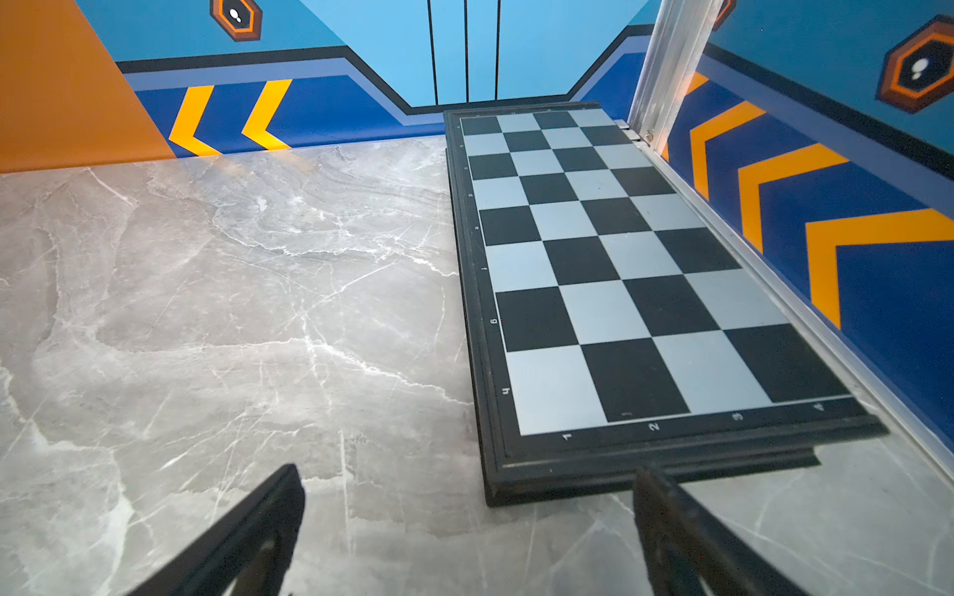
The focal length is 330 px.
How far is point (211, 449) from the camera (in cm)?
17.0
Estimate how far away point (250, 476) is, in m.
0.162
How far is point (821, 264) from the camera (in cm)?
26.7
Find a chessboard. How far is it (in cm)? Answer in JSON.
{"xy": [641, 356], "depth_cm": 15.5}
